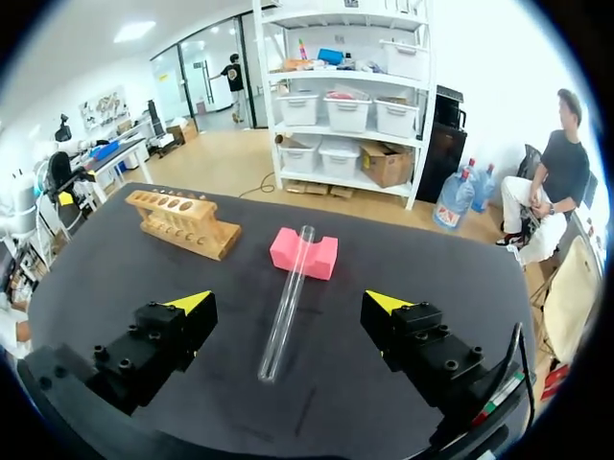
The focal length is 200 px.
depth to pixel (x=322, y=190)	5 feet
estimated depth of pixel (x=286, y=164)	5 feet
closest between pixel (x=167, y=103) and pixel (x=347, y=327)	Pixel (x=347, y=327)
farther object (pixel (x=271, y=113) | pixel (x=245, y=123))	Pixel (x=245, y=123)
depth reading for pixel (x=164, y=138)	10 feet
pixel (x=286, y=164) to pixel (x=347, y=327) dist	5 feet
